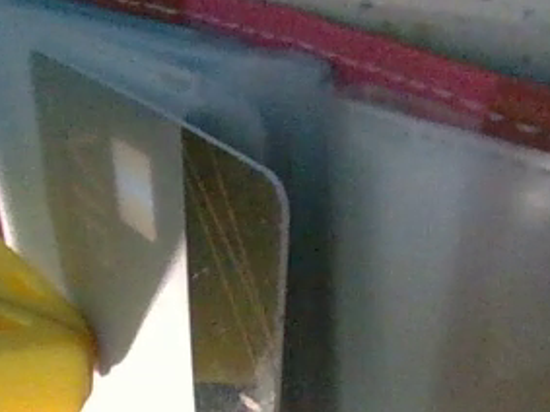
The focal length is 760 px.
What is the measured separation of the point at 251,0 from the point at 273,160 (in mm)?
18

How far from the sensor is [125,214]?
0.098 meters

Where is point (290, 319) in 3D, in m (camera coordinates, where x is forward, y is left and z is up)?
(0.092, -0.002, -0.014)

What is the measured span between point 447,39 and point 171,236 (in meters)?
0.040

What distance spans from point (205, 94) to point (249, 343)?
2.8 cm

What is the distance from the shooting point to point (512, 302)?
0.229 feet

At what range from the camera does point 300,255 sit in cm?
8.7

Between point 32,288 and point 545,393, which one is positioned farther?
point 32,288

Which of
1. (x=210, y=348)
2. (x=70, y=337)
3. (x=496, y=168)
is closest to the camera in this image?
(x=496, y=168)

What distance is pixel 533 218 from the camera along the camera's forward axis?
65 millimetres

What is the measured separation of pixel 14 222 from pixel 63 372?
29 mm

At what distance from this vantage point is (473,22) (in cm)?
6.7

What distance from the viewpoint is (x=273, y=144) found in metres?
0.079

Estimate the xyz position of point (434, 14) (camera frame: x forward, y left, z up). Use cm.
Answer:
(6.9, -1.4, 1.7)

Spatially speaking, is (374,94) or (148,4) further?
(148,4)

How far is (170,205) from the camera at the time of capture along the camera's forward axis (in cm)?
9.0

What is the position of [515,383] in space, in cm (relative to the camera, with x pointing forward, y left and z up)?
(7.3, -2.3, -1.7)

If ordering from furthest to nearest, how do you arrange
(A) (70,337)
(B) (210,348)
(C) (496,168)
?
1. (A) (70,337)
2. (B) (210,348)
3. (C) (496,168)

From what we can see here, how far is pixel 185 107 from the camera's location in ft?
0.269

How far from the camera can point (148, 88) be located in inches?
3.39

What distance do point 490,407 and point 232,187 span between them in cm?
3.5
